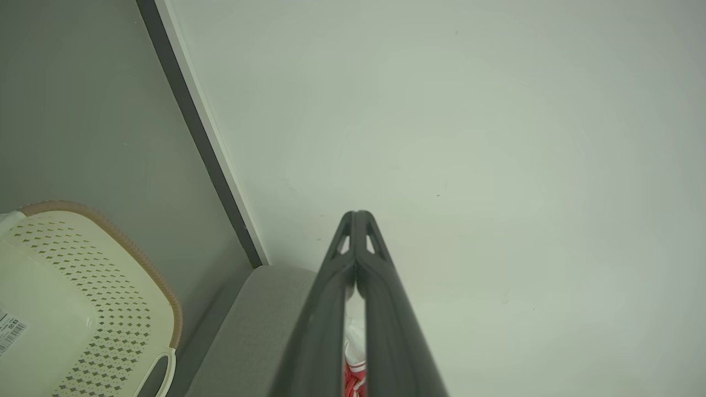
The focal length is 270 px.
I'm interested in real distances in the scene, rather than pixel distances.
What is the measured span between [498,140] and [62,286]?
799 millimetres

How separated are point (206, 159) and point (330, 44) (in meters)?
0.400

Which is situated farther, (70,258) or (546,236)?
(546,236)

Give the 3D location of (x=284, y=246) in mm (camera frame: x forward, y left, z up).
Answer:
(802, 209, -107)

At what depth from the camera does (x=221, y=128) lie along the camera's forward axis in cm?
61.2

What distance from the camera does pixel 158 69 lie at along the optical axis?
569mm

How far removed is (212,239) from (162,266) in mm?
168

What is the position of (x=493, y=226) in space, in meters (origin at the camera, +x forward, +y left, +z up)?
(0.637, -0.334, -0.038)

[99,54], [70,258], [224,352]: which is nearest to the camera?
[70,258]

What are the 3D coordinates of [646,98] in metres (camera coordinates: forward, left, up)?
(0.451, -0.526, 0.203)

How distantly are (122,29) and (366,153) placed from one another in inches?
21.43

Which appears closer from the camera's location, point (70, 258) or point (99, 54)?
point (70, 258)

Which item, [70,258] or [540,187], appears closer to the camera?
[70,258]

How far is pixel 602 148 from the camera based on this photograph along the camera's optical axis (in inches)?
19.33

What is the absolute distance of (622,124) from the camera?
1.515 ft

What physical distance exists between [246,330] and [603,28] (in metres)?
0.914

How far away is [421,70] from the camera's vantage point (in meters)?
0.533

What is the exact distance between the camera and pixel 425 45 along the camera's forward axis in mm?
509

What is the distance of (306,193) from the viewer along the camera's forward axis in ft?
2.293

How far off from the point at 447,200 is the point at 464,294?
29.7 centimetres

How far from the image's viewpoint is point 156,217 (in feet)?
1.865

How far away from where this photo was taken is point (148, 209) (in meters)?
0.548

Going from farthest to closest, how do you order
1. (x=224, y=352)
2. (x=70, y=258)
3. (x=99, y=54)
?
(x=224, y=352) → (x=99, y=54) → (x=70, y=258)
